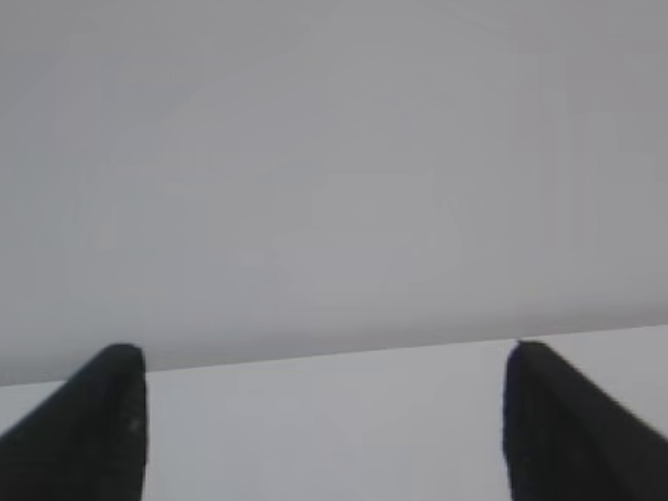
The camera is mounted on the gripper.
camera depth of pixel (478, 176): 45.5 centimetres
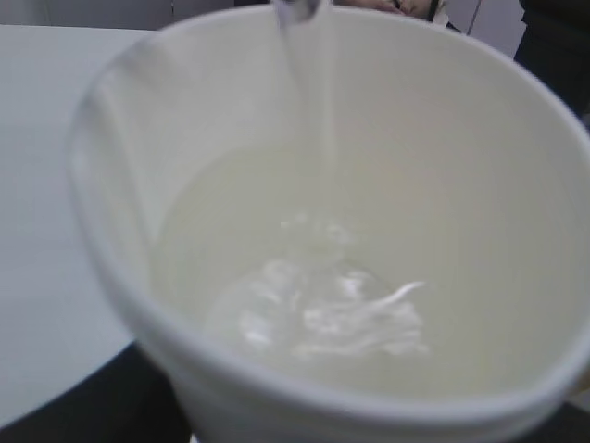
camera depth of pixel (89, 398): 7.3 centimetres
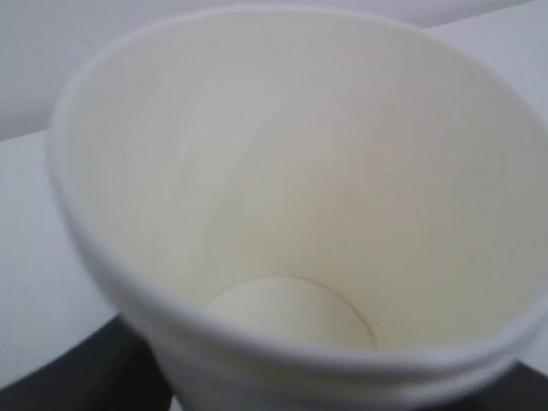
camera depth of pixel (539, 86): 31.8 centimetres
